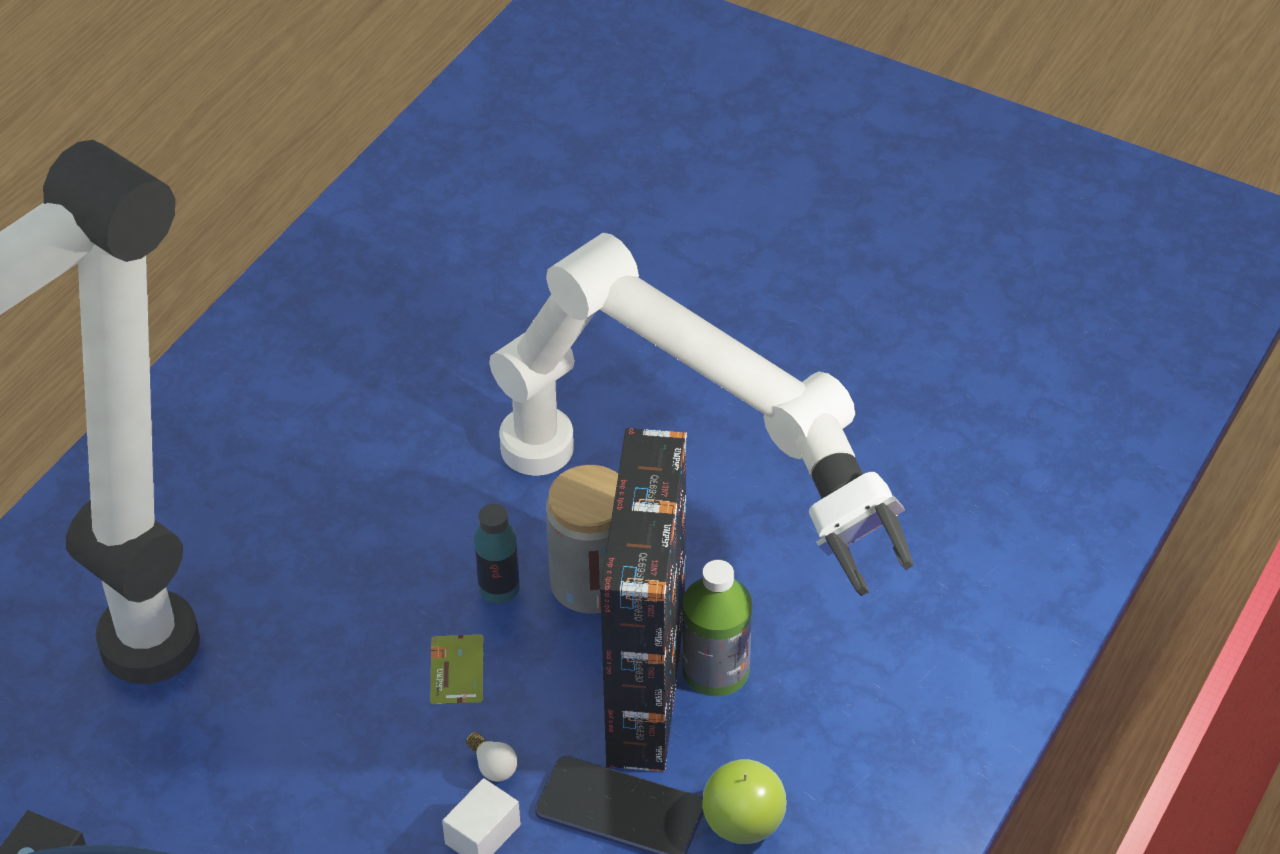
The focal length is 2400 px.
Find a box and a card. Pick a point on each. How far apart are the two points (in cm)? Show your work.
Box: at (481, 820), depth ~ 229.8 cm
Card: at (456, 669), depth ~ 246.9 cm
Offset in the image plane ~ 13.3 cm
Depth offset = 246.9 - 229.8 = 17.1 cm
Total distance = sqrt(offset in the image plane**2 + depth offset**2) = sqrt(13.3**2 + 17.1**2) = 21.7 cm
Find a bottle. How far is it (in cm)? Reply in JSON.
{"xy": [496, 555], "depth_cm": 246.9}
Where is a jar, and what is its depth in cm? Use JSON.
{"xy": [579, 534], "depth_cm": 242.1}
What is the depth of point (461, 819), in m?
2.298
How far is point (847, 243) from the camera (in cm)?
289.1
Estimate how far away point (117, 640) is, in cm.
245.6
